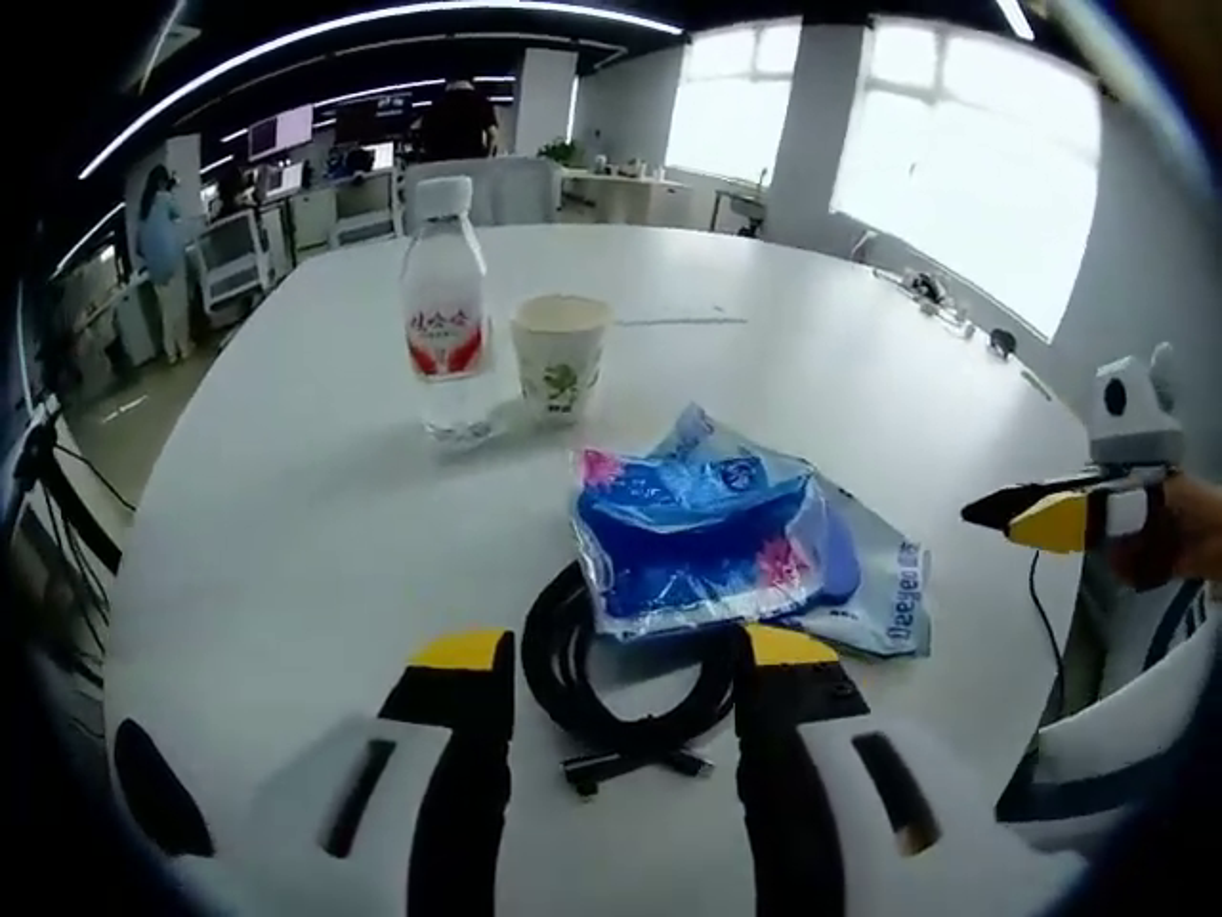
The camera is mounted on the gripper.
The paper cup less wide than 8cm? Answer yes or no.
yes
